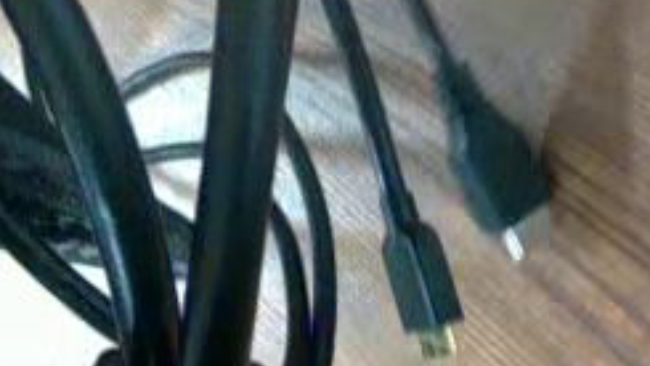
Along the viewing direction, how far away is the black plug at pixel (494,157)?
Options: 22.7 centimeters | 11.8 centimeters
22.7 centimeters
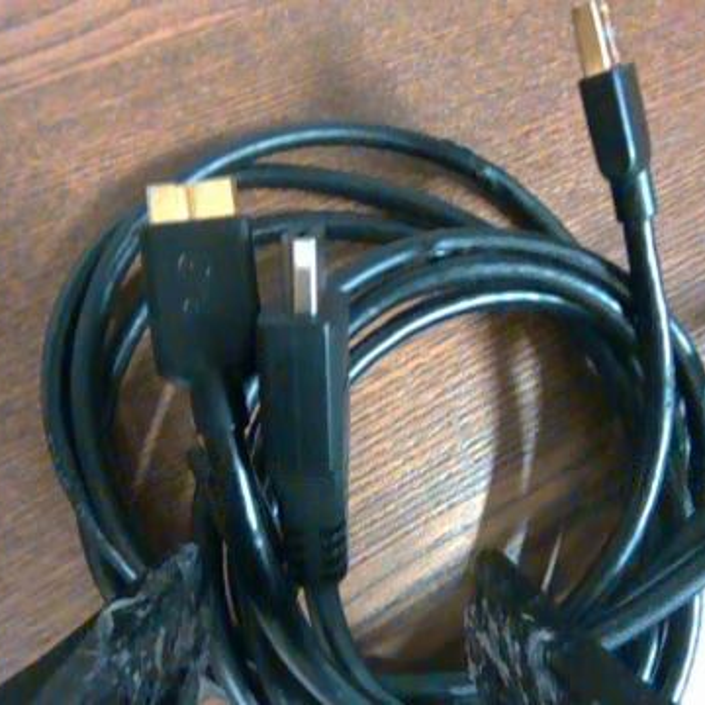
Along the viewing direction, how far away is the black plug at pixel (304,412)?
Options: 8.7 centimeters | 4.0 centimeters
8.7 centimeters
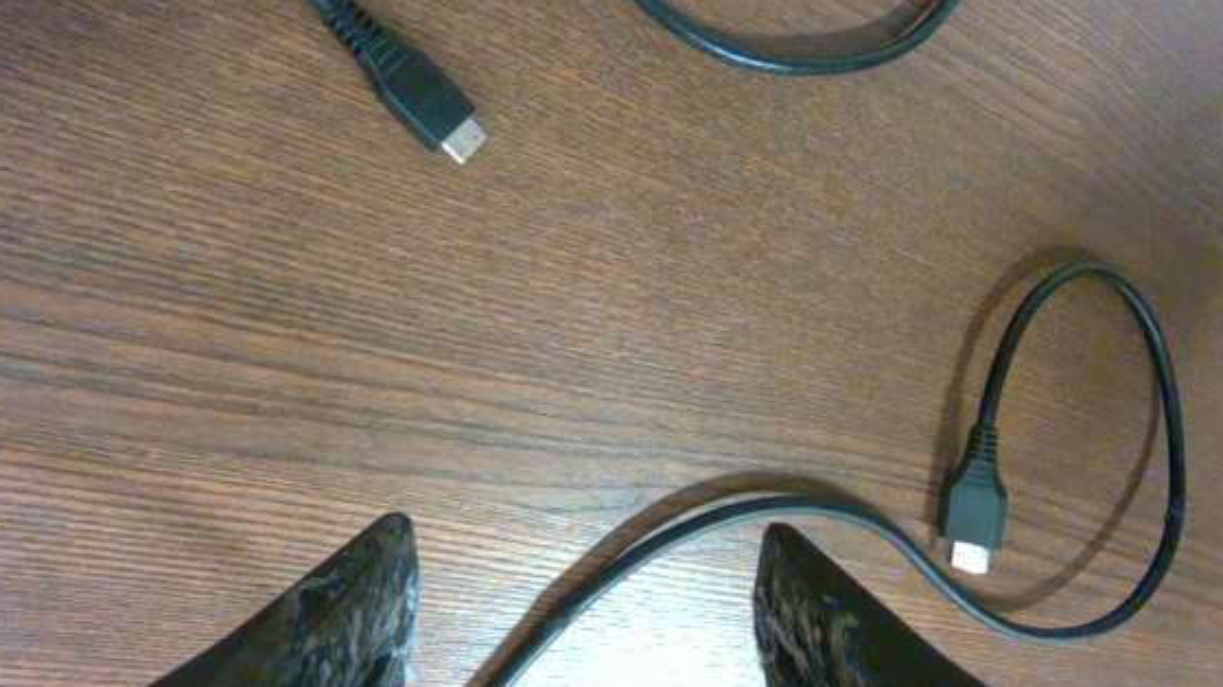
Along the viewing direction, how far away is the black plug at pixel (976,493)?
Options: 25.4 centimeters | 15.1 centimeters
25.4 centimeters
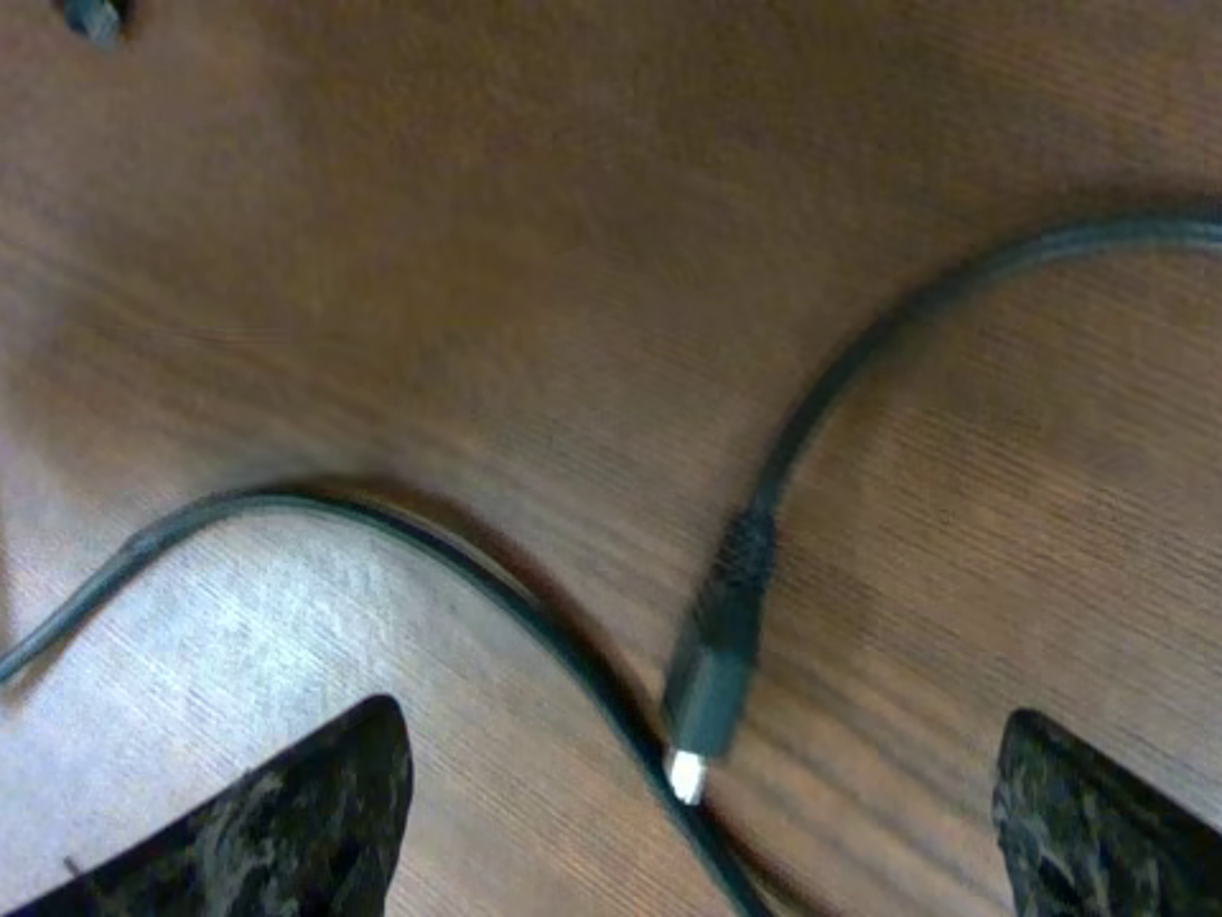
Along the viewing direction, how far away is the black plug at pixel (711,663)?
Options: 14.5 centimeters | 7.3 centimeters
14.5 centimeters
